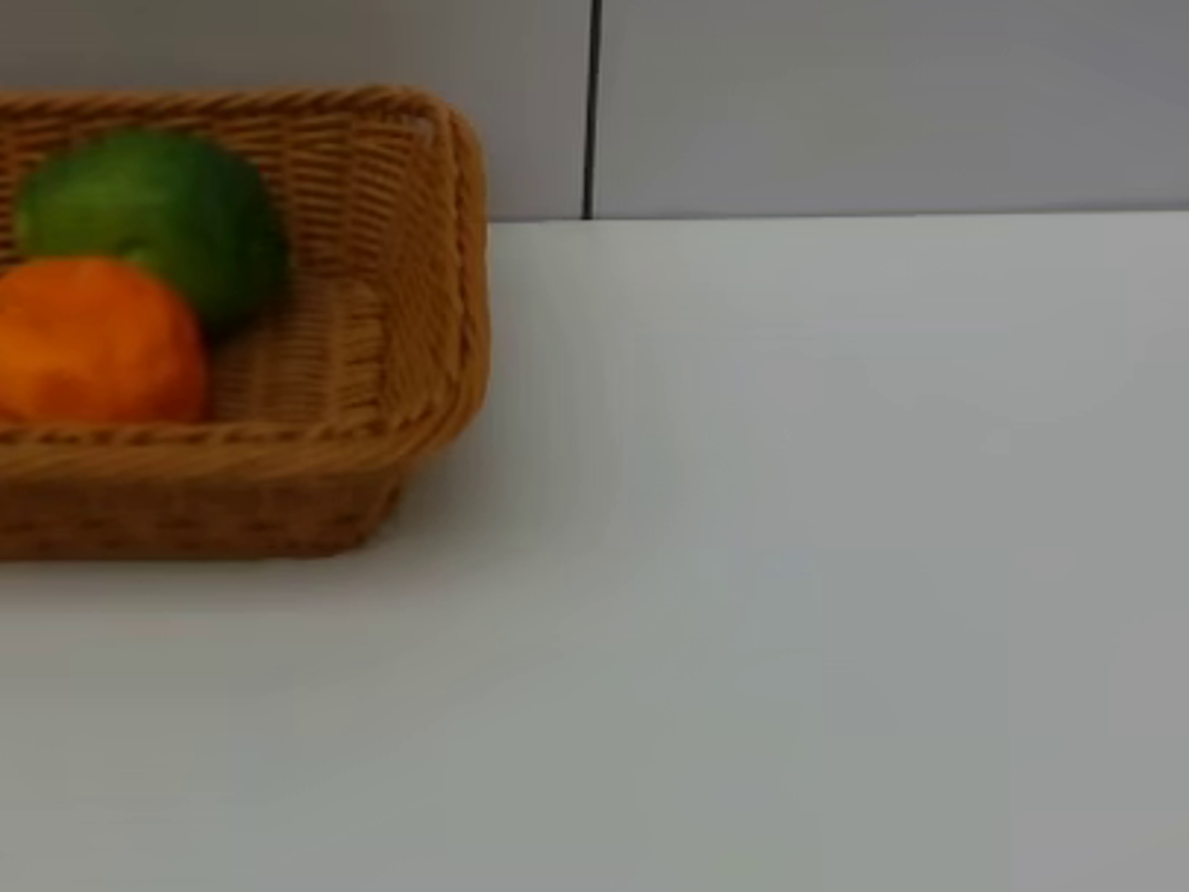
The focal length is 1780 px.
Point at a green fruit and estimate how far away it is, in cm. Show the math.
Position in the image: (168, 203)
Endpoints: (43, 165), (288, 270)
Size in the image = sqrt((288 - 43)^2 + (270 - 165)^2) = 267 px
Actual size: about 8.8 cm
Depth = focal length * actual size / size in the image = 1780 * 8.8 / 267 = 58.7 cm
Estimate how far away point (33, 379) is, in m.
0.542
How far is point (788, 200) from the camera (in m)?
0.689
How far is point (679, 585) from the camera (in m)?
0.556
